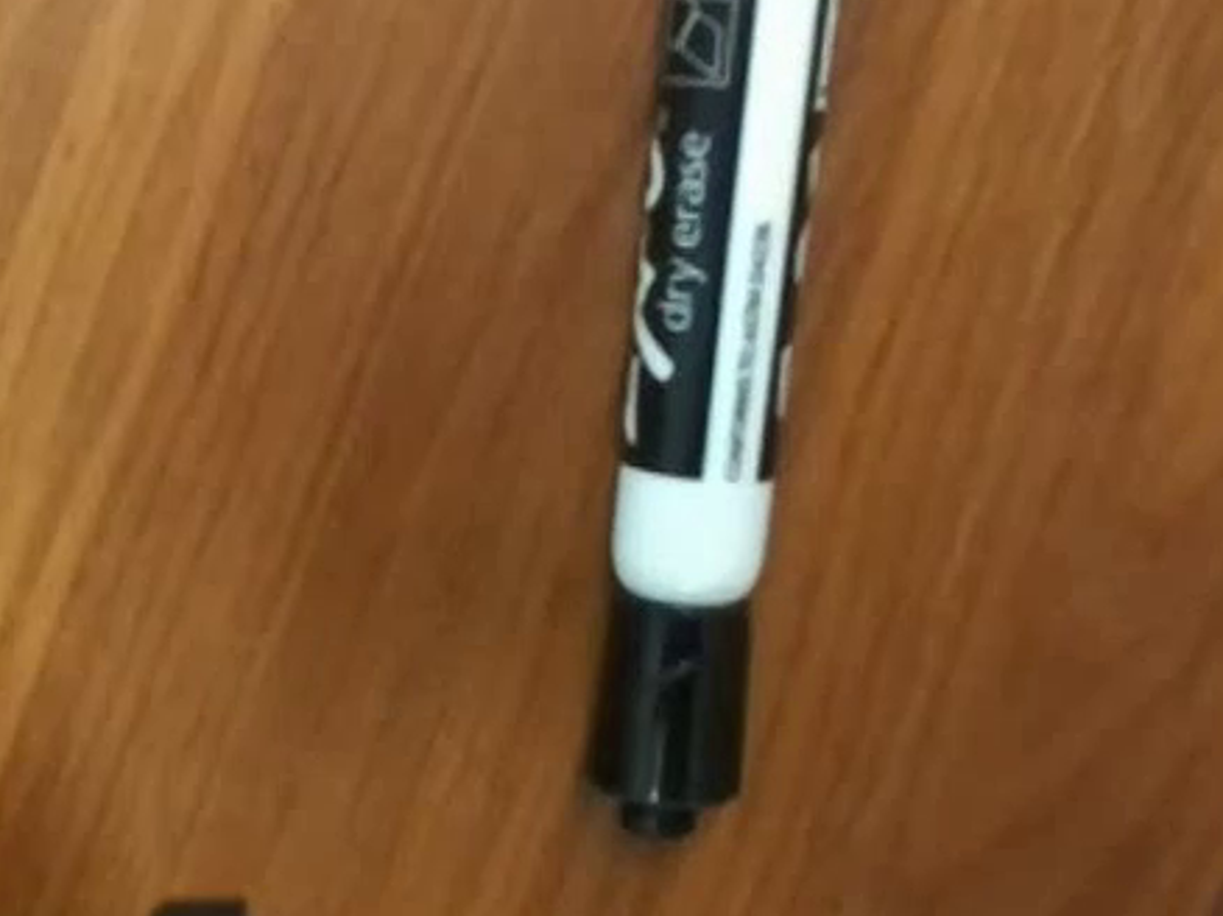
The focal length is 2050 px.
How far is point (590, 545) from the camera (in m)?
0.23
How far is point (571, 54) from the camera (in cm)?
21.7
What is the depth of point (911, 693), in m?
0.24
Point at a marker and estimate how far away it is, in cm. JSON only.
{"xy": [721, 174], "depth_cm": 21.0}
